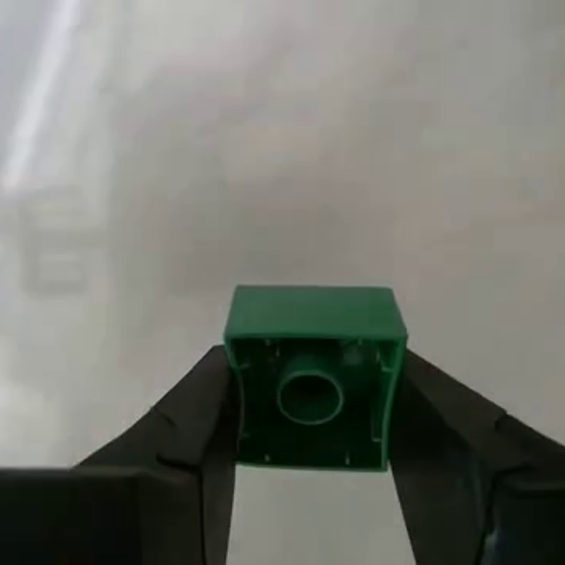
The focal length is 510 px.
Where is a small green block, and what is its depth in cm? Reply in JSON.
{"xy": [314, 336], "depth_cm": 8.6}
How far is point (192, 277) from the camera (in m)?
0.157
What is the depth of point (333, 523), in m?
0.193
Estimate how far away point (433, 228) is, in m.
0.165
